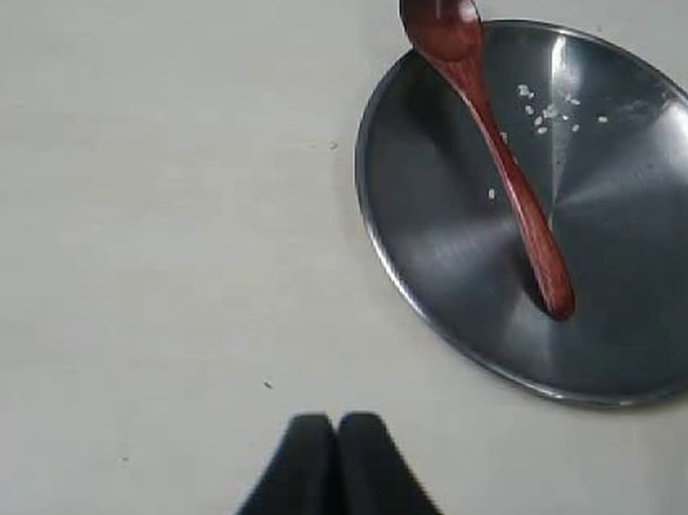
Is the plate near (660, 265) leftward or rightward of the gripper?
Right
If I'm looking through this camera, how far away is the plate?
38.0 cm
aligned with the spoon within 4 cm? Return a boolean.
False
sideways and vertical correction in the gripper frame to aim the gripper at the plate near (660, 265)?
Right 15.4 cm and down 6.4 cm
